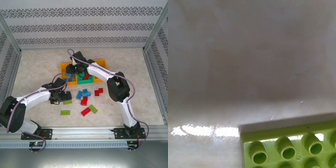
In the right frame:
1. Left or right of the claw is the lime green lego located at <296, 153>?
right
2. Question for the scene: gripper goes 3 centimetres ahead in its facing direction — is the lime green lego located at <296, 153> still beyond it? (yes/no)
no
